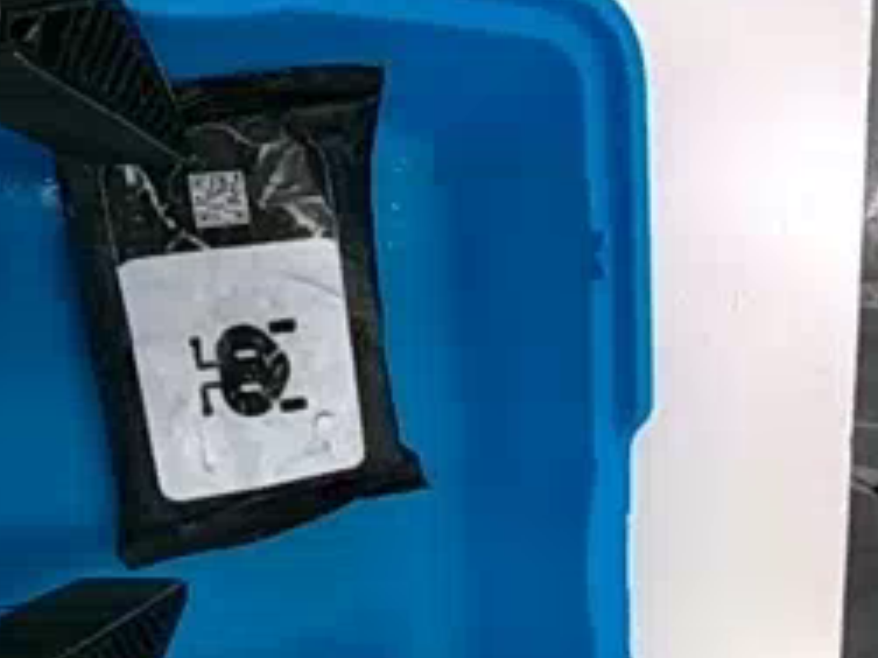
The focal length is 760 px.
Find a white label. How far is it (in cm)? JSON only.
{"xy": [236, 313], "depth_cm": 20.5}
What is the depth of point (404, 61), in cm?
20.3
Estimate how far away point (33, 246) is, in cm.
20.7
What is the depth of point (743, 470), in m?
0.343
